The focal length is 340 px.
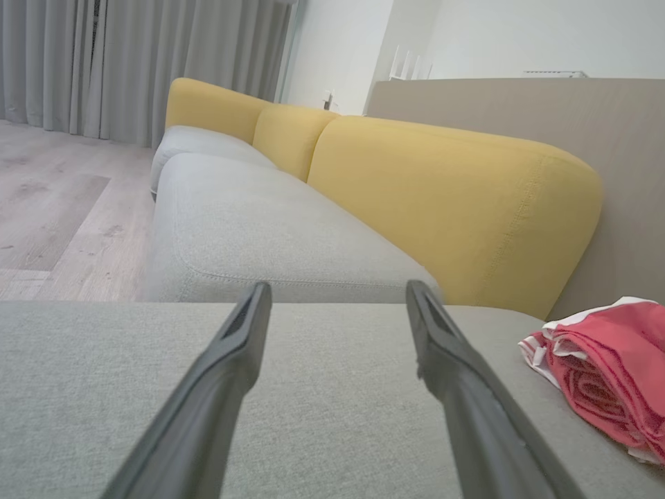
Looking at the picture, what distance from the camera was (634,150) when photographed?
748 mm

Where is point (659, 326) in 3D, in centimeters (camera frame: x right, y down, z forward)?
(34.0, 7.9, 33.3)

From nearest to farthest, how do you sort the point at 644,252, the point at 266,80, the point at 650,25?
the point at 644,252
the point at 650,25
the point at 266,80

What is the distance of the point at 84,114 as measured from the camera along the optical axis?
9.385 feet

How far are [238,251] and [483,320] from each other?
395 millimetres

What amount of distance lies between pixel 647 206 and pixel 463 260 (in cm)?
41.7

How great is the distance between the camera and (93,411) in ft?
0.609

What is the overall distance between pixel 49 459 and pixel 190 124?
2.644m

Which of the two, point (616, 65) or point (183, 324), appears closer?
point (183, 324)

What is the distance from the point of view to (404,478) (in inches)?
7.64

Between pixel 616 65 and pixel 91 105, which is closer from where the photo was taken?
pixel 616 65

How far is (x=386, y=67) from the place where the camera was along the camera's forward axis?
178.2 cm

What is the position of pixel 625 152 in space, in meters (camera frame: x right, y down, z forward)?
(0.679, -0.226, 0.763)

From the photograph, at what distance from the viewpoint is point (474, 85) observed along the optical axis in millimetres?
1191

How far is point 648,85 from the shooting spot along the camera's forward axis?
0.739 metres

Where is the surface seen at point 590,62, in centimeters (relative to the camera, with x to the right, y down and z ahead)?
(85.1, -61.8, 109.6)

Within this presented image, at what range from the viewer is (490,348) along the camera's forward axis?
0.393 metres

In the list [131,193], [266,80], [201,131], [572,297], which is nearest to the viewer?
[572,297]

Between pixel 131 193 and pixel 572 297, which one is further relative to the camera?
pixel 131 193

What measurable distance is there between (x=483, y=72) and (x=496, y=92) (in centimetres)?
46.9

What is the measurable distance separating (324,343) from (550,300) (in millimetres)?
730

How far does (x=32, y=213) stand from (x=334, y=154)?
116.5cm

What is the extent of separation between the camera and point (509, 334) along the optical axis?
0.469 metres
